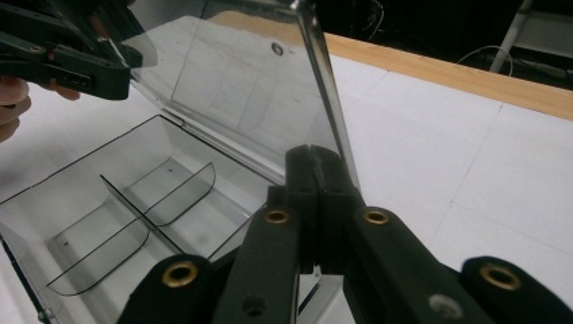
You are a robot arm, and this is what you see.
(1) Does the spot at (52, 288) appear closer to the camera than the spot at (203, 197) in this picture?
A. No
B. Yes
Solution: B.
(2) Identify whichever of the spot at (130, 189) and the spot at (316, 203) lies farther from the camera.
A. the spot at (130, 189)
B. the spot at (316, 203)
Solution: A.
(3) Looking at this photo, what's the depth of the spot at (399, 166)?
A. 148 mm
B. 92 mm
C. 237 mm
Solution: C.
(4) Which is farther away in this picture, the spot at (418, 285) or the spot at (222, 192)?
A. the spot at (418, 285)
B. the spot at (222, 192)
Solution: B.
